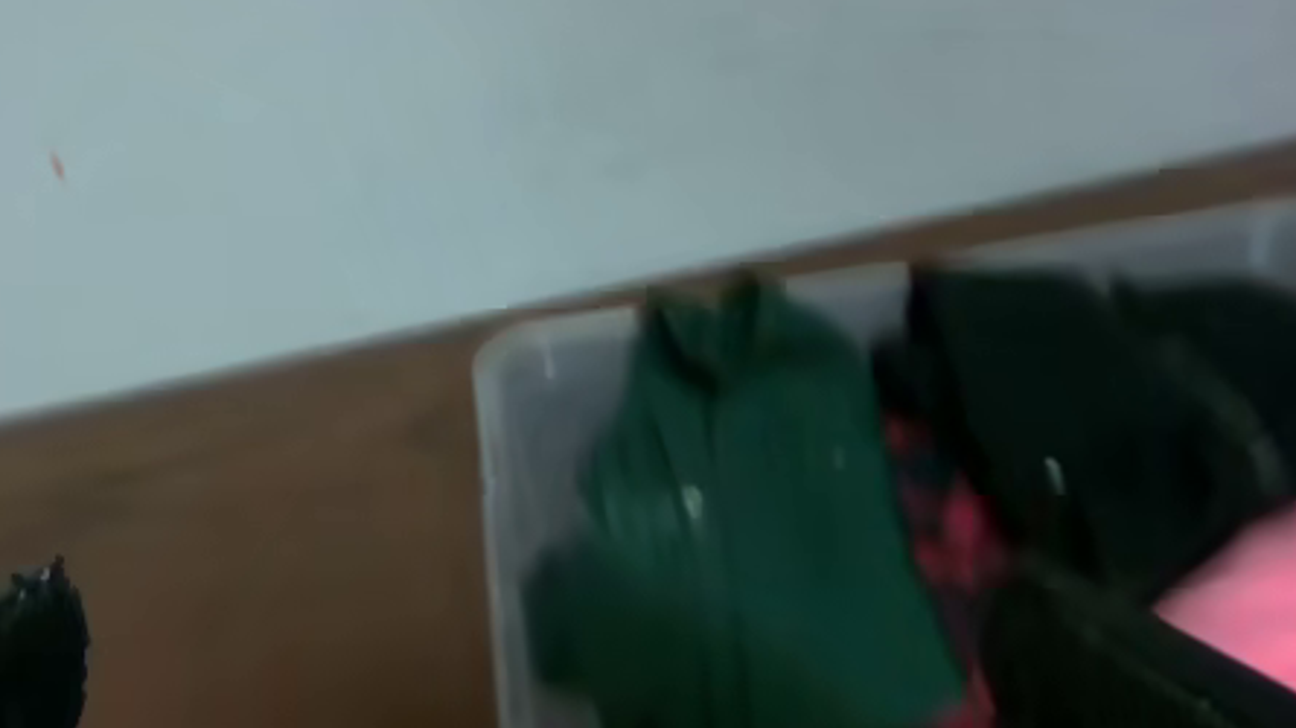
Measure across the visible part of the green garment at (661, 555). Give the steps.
True span ≈ 13.1 cm
Opposite edges: (527, 596), (893, 486)
Span in the image = sqrt((893 - 527)^2 + (596 - 486)^2) = 382 px
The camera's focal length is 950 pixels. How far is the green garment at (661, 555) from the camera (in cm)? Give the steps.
Distance = focal length * true span / span in the image = 950 * 13.1 / 382 = 32.6 cm
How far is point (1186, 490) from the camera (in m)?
0.31
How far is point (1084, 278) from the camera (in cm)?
39.0
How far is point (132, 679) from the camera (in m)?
0.46
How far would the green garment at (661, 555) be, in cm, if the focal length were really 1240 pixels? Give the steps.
Distance = focal length * true span / span in the image = 1240 * 13.1 / 382 = 42.5 cm
